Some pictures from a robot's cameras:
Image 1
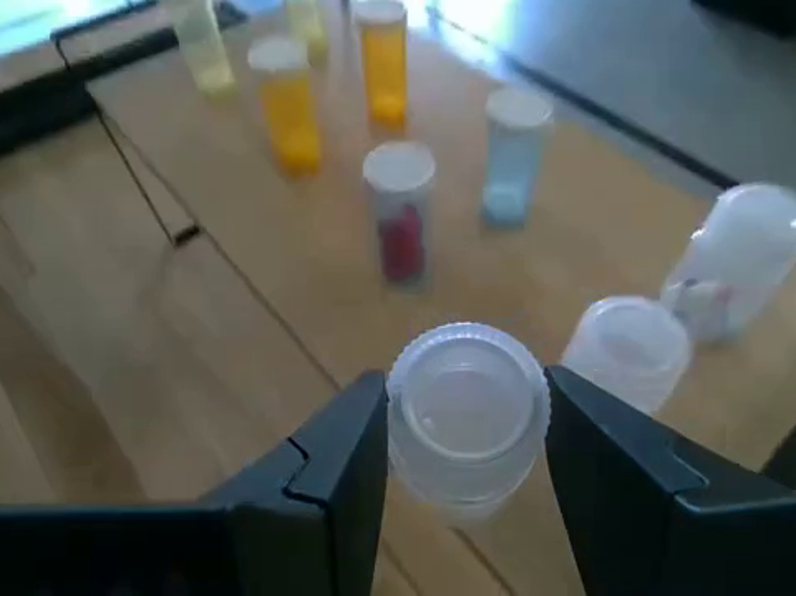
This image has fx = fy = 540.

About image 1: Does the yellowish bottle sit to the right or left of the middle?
left
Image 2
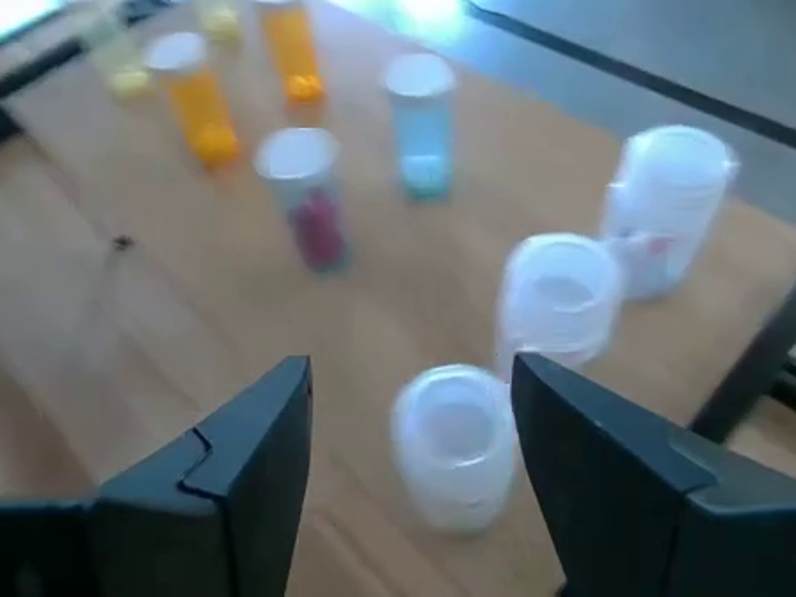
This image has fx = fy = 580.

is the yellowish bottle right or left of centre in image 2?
left
